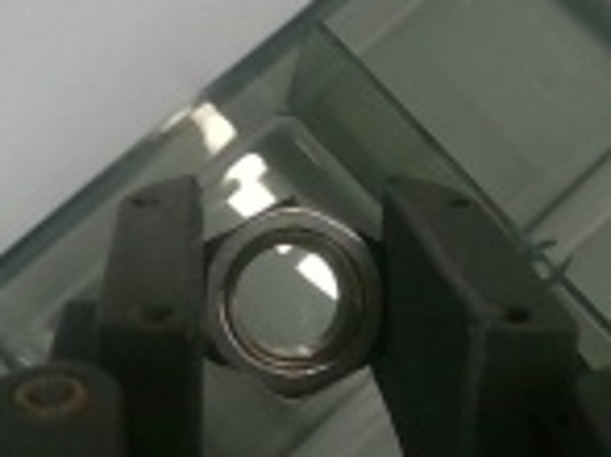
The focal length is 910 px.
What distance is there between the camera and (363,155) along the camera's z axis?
16.2 centimetres

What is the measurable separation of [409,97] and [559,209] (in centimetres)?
3.4

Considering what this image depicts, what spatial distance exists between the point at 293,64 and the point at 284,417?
0.061 m

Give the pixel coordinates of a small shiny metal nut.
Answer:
(288, 305)

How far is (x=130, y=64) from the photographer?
0.170 meters

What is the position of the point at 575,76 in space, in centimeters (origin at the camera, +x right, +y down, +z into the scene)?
(5.1, -2.9, 17.9)

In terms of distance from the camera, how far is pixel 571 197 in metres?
0.174

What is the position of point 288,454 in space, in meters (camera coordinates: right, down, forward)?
(-0.003, 0.039, 0.158)

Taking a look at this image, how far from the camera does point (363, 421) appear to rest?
161mm

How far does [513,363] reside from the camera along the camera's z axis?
0.246 ft

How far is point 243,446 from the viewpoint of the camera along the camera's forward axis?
0.516 ft

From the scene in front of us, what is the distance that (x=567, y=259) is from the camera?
0.554 ft

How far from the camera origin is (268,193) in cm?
16.6

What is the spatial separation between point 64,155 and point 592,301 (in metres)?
0.100
